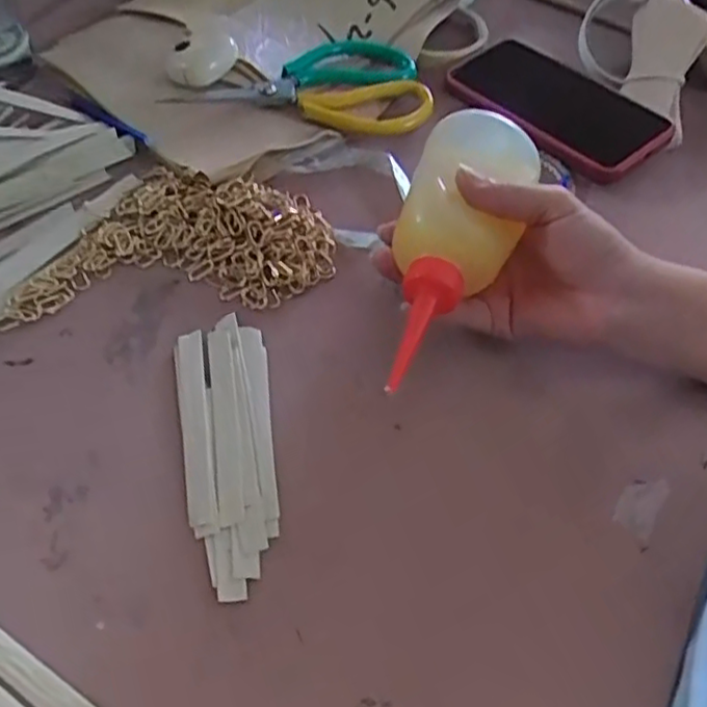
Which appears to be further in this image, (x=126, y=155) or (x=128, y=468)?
(x=126, y=155)

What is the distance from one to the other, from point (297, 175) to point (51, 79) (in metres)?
0.218

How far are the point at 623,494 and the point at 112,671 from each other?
25.5cm

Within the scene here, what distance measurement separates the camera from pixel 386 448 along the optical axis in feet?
1.232

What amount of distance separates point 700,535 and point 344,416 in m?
0.187

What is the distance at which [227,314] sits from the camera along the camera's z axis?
0.419 metres

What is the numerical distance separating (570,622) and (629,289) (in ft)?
0.552

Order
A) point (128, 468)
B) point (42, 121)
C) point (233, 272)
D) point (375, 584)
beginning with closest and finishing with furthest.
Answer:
point (375, 584) < point (128, 468) < point (233, 272) < point (42, 121)

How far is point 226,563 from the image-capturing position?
33.3cm

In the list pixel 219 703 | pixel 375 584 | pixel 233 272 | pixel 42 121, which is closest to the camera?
pixel 219 703

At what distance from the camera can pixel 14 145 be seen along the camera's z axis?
0.465m

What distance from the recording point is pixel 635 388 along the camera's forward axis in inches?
15.87

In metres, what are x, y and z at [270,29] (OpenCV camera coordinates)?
(-0.066, -0.257, 0.571)

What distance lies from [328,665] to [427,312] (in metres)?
0.170

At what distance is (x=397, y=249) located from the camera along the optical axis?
382mm

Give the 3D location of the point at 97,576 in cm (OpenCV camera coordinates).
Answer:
(-11.8, 10.2, 33.0)

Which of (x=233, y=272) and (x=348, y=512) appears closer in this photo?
(x=348, y=512)

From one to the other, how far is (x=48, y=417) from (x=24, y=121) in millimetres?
218

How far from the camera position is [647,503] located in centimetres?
36.4

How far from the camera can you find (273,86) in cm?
51.2

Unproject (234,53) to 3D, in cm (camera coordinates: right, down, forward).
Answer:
(-8.7, -21.8, 52.4)

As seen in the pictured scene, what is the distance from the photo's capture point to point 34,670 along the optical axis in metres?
0.302

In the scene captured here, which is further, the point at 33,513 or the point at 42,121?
the point at 42,121
